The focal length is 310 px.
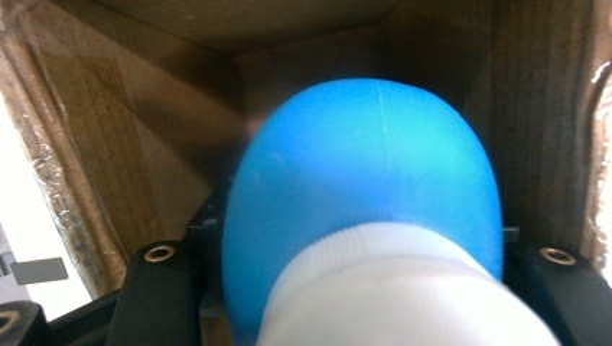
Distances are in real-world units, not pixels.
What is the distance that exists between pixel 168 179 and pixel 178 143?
0.018 m

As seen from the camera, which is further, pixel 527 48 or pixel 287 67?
pixel 287 67

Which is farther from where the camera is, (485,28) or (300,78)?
(300,78)

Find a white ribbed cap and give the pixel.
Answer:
(390,289)

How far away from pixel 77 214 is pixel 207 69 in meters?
0.104

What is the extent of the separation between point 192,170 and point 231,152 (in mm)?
62

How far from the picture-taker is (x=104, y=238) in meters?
0.067

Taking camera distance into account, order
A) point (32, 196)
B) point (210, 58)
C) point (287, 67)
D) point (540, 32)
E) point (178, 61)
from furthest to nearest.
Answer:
point (32, 196), point (287, 67), point (210, 58), point (178, 61), point (540, 32)

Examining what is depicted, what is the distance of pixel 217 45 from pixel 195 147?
0.207ft

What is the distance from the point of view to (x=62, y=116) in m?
0.060

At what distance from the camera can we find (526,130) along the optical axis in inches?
2.85

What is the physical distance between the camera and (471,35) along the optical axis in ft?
0.287

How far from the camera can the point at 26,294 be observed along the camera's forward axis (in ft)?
0.911

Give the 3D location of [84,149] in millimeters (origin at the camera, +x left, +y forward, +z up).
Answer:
(46, 64, 5)

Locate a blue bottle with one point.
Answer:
[361,165]

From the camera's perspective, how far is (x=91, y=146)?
0.066m

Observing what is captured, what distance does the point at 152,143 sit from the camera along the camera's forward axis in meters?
0.091

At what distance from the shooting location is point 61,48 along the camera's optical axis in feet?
0.204

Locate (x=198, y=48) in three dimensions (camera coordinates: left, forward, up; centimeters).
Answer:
(4.8, 14.0, 5.7)
